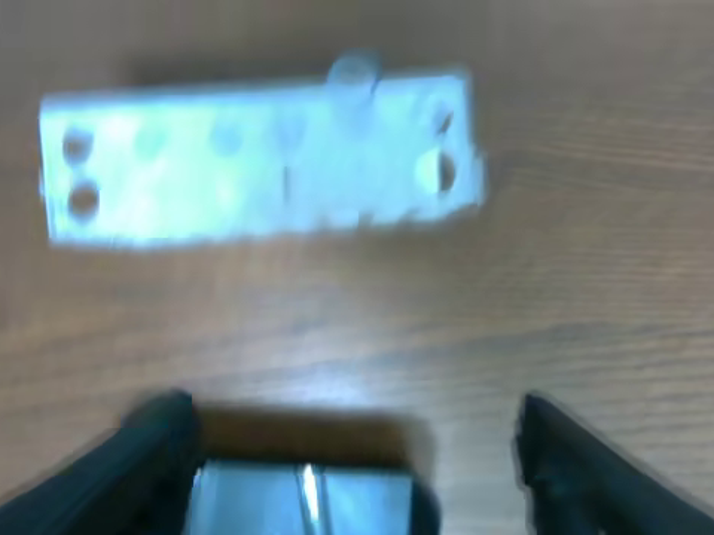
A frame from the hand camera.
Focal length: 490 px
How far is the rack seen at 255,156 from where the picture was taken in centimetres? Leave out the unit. 20.5
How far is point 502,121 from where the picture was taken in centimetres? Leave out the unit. 29.8
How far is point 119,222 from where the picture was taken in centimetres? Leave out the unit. 20.8
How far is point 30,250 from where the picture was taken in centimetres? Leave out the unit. 29.1
